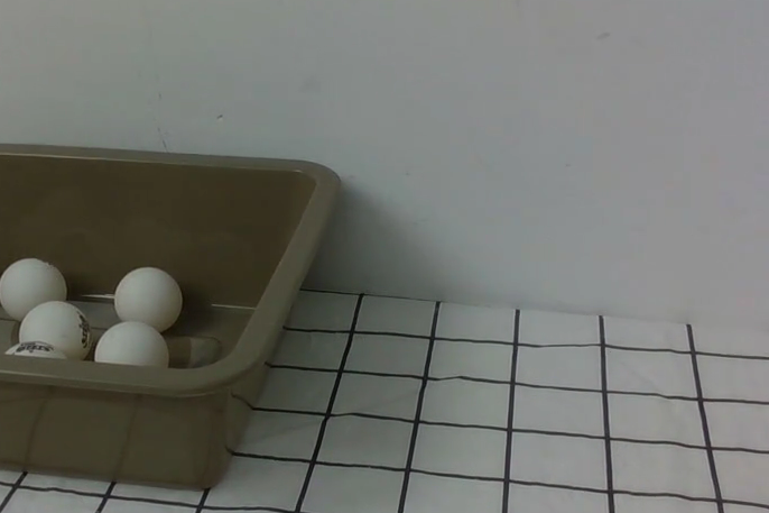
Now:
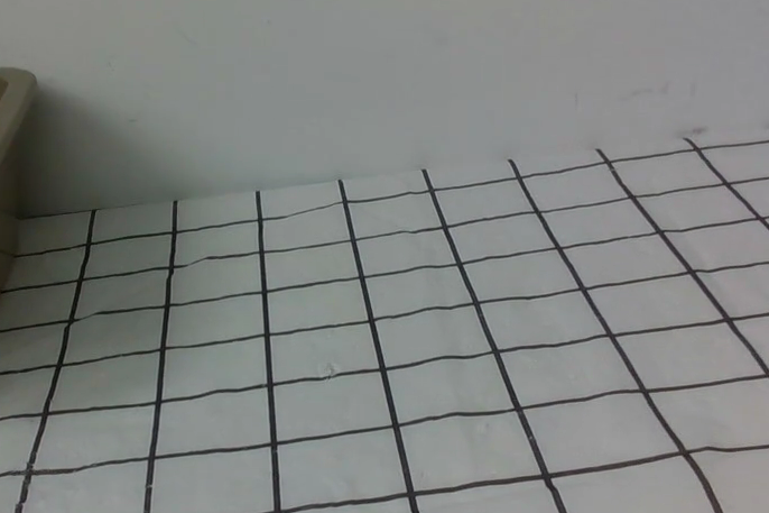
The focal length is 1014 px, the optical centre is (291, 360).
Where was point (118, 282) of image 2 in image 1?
[374, 382]
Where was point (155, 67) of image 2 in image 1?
[450, 185]
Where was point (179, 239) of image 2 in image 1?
[436, 347]
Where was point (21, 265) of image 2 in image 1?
[290, 340]
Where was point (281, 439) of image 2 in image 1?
out of view
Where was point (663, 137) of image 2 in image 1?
out of view
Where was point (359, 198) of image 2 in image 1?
[617, 343]
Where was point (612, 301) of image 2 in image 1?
out of view
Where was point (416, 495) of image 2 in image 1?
out of view
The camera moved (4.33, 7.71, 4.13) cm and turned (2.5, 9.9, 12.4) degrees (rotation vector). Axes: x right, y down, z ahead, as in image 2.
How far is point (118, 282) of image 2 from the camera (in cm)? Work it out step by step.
In image 1: (374, 382)
Lens distortion: small
Corrected for the turn = (374, 382) rotated by (-2.5, -9.9, -12.4) degrees = (207, 427)
Disparity in y = 427 - 282 = 145 px
Pixels from centre = 427 - 360 = 67 px
Depth = (focal length · move down - pixels from centre · move ahead) / disparity = (1014 · 7.71 - 67 · 4.13) / 145 = (7817.94 - 276.71) / 145 = 7541.23 / 145 = 52.0 cm
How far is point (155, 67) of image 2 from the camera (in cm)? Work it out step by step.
In image 1: (450, 185)
Lens distortion: small
Corrected for the turn = (450, 185) rotated by (-2.5, -9.9, -12.4) degrees = (239, 221)
Disparity in y = 221 - 67 = 154 px
Pixels from centre = 221 - 360 = -139 px
Depth = (focal length · move down - pixels from centre · move ahead) / disparity = (1014 · 7.71 - (-139) · 4.13) / 154 = (7817.94 - (-574.07)) / 154 = 8392.01 / 154 = 54.5 cm
